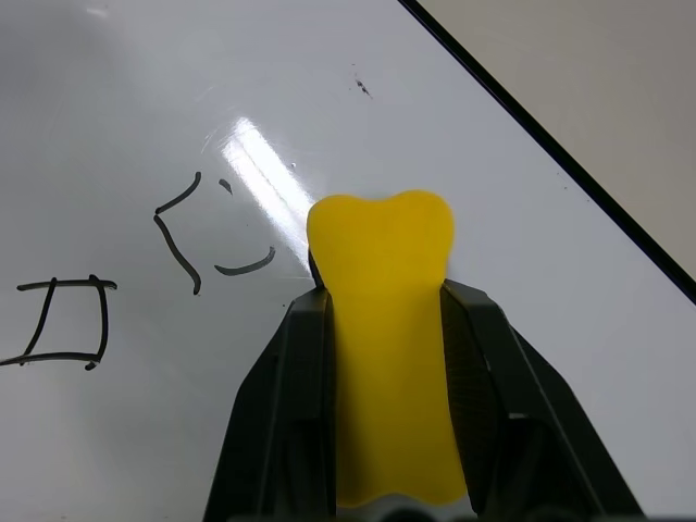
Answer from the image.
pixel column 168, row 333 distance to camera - 121 mm
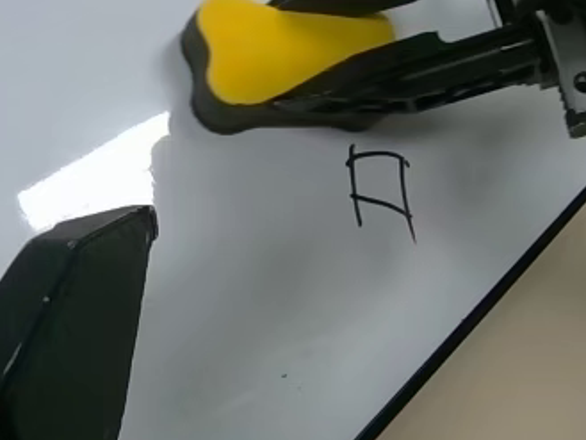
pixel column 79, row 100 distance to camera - 197 mm
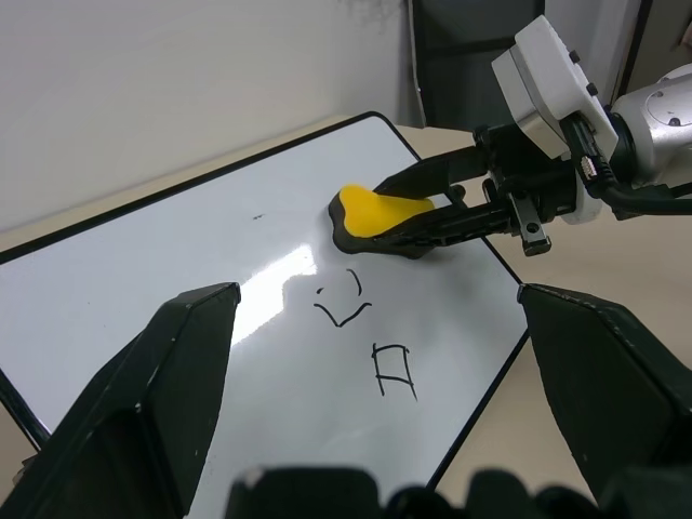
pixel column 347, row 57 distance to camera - 821 mm
